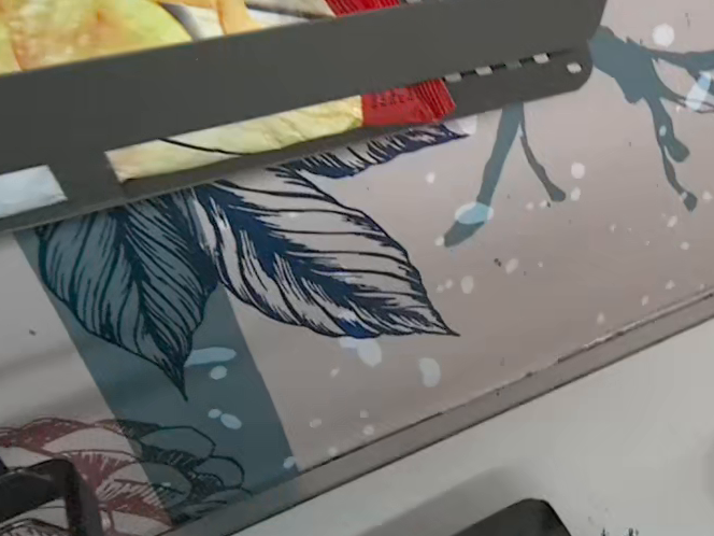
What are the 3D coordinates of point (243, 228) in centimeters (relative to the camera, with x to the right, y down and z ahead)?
(-6.2, -2.2, 49.9)

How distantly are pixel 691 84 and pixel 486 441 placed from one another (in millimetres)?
310

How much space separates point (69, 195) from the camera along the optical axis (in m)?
0.283

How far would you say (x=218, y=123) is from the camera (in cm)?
27.4

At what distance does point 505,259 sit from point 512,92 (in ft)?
0.898

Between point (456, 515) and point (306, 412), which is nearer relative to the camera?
point (456, 515)

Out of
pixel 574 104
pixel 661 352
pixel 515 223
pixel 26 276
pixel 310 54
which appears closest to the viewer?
pixel 310 54

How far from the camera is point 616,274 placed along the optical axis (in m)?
0.615

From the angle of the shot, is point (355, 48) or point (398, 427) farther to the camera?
point (398, 427)

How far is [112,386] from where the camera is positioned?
531 mm

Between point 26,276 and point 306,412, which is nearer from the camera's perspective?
point 26,276

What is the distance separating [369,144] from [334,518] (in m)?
0.248

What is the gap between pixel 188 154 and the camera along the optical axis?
0.281 m

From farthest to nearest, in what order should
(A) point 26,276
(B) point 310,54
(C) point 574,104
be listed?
(C) point 574,104, (A) point 26,276, (B) point 310,54

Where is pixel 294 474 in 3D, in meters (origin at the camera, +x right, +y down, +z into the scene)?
(-0.042, 0.149, 0.609)

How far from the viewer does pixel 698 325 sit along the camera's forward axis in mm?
613

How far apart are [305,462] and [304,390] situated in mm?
66

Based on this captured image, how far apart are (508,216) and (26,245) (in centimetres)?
28.7

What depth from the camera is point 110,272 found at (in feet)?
1.612

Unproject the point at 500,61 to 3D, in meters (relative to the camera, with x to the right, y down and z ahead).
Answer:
(0.056, -0.076, 0.286)

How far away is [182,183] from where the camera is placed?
292mm

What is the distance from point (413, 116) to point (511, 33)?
49mm

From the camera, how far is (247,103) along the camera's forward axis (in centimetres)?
27.1
